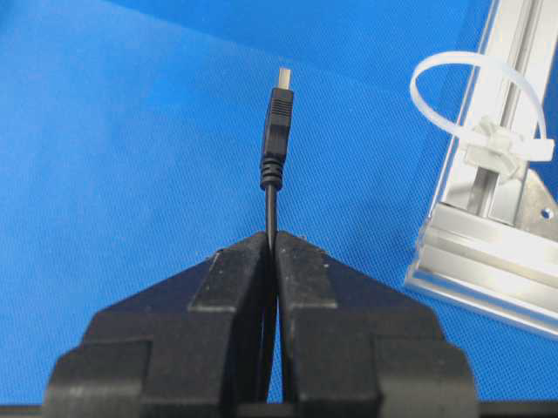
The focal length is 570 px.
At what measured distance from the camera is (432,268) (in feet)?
0.689

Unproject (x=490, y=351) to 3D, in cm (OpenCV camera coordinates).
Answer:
(8.4, 5.3, 22.2)

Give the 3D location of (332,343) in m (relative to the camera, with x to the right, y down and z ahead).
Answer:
(0.008, 0.018, 0.081)

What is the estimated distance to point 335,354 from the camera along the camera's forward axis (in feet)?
0.260

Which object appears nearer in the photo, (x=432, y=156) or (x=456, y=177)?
(x=456, y=177)

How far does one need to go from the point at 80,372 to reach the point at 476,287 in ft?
0.545

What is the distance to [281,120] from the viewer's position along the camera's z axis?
0.505ft

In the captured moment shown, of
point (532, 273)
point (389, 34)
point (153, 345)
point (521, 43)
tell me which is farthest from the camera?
point (389, 34)

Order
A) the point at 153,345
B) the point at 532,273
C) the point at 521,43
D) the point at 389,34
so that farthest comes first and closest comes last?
1. the point at 389,34
2. the point at 521,43
3. the point at 532,273
4. the point at 153,345

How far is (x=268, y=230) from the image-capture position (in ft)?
0.468

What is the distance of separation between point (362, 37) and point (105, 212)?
0.151m

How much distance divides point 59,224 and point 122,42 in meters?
0.099

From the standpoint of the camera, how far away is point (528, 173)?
22.8cm

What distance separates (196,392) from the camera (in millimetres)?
77

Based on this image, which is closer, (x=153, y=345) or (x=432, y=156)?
(x=153, y=345)

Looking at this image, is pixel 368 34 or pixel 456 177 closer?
pixel 456 177

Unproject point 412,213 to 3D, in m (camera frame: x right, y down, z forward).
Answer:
(0.060, -0.001, 0.247)

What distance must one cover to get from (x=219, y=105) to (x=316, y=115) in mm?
46

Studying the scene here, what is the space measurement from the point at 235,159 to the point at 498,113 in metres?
0.114

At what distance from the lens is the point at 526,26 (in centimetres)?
25.0

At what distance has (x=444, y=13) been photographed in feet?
0.943

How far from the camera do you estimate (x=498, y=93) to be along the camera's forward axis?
238mm

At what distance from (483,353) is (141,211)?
0.153m
